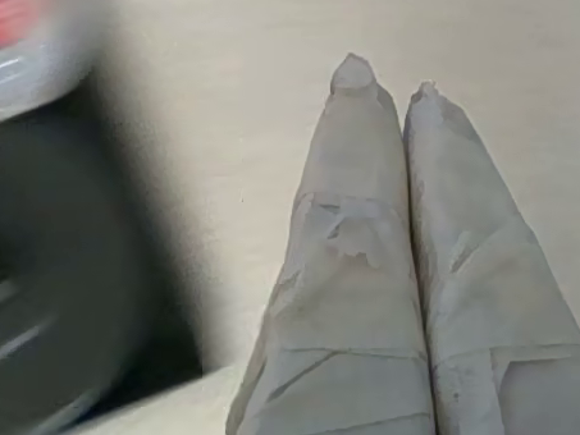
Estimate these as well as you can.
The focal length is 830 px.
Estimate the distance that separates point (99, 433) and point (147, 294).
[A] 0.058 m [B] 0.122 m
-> [A]
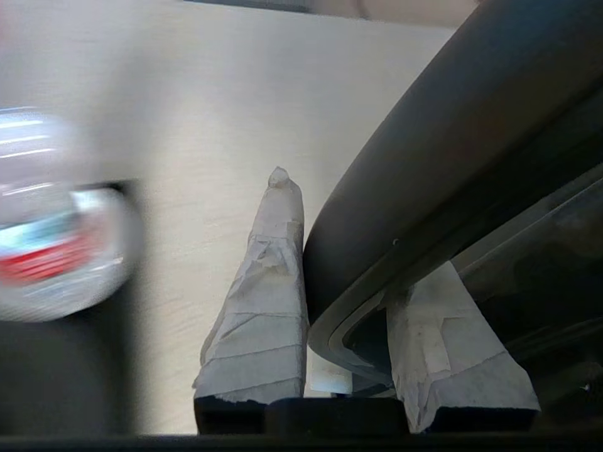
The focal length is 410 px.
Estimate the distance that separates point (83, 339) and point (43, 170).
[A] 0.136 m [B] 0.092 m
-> [A]
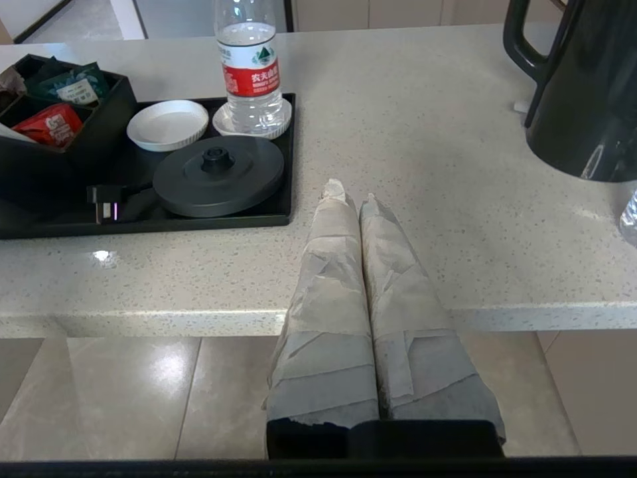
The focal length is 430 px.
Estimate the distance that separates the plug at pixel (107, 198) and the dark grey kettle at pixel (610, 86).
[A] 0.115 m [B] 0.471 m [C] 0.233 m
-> [B]
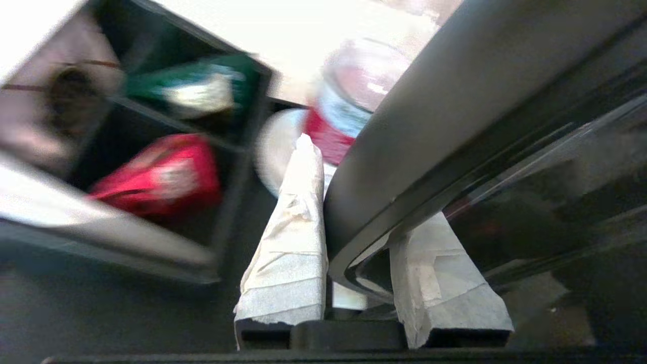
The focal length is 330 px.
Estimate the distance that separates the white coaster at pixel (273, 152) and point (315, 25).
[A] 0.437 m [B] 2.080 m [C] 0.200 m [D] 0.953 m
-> [C]
